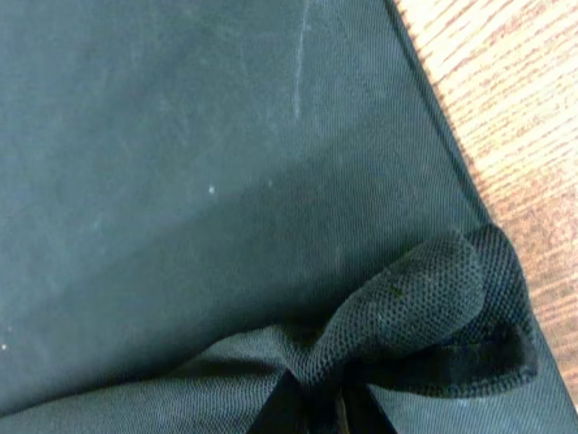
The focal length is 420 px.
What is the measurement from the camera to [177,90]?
0.175 meters

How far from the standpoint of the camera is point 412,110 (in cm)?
13.2

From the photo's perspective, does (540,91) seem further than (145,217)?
No

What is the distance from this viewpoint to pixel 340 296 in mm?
153

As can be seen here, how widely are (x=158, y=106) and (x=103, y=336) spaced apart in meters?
0.124

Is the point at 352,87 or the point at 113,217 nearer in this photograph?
the point at 352,87

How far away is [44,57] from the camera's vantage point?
0.209 m

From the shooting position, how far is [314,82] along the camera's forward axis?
0.146 metres

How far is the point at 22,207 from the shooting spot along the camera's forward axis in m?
0.241

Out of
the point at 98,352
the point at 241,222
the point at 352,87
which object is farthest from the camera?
the point at 98,352

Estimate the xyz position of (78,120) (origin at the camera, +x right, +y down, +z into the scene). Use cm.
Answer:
(-9.8, -4.5, 20.6)

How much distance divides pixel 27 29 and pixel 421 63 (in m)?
0.187

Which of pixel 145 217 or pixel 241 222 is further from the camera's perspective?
pixel 145 217

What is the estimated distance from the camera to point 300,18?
5.71 inches

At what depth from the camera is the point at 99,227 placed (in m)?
0.212

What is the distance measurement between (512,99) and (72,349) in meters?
0.247

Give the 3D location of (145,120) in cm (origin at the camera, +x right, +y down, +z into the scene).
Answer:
(-6.1, -4.1, 18.7)

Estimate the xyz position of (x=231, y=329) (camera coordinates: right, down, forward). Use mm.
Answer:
(-24, 48, 182)

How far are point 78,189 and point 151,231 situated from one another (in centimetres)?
5.0

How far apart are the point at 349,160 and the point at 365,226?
0.91 inches

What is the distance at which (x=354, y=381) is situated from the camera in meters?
0.077

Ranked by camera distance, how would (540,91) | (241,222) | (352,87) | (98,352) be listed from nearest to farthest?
(540,91)
(352,87)
(241,222)
(98,352)

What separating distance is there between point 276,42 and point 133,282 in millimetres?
130
